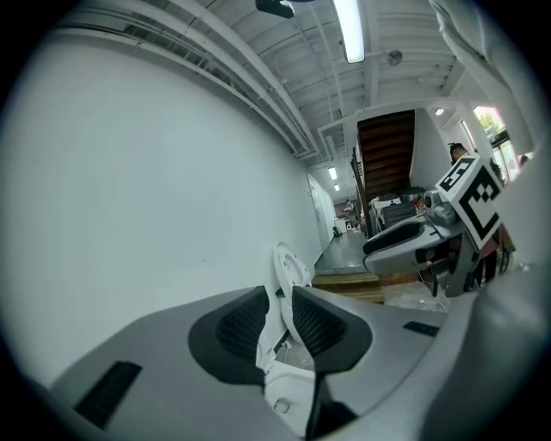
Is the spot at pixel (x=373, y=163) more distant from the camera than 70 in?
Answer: yes
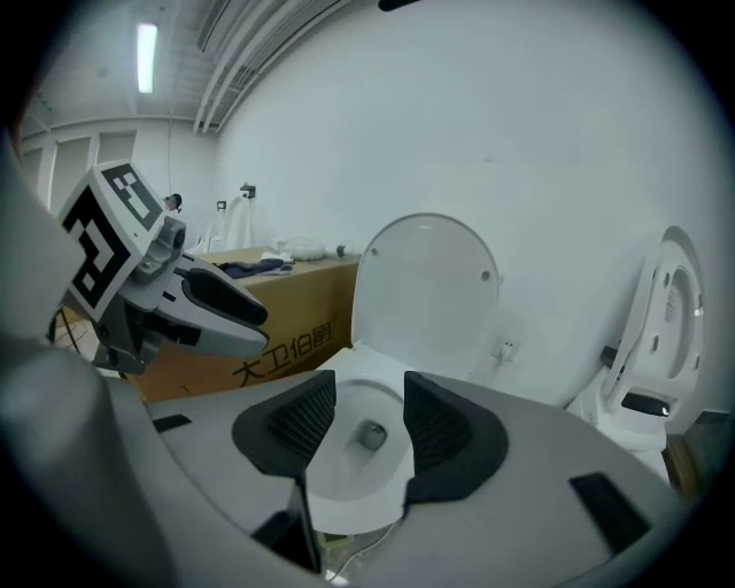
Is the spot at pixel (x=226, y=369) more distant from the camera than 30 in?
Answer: no
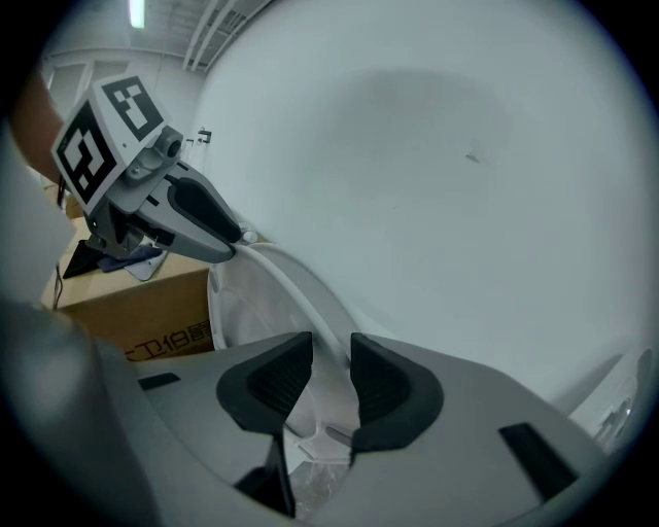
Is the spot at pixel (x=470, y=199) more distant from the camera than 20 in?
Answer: no
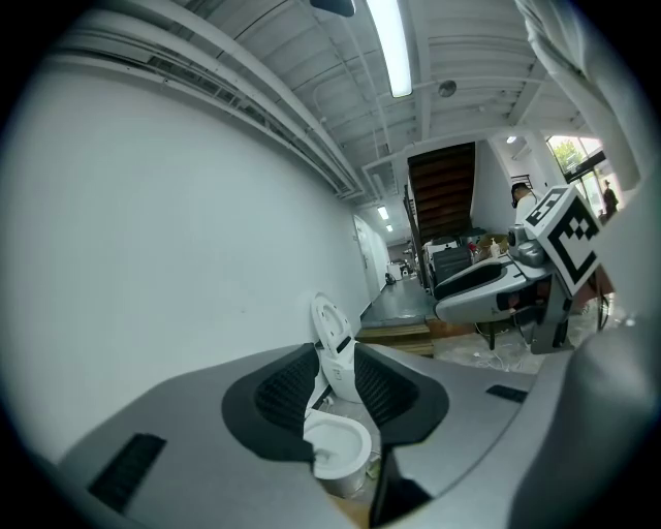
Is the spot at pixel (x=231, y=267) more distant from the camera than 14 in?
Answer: yes
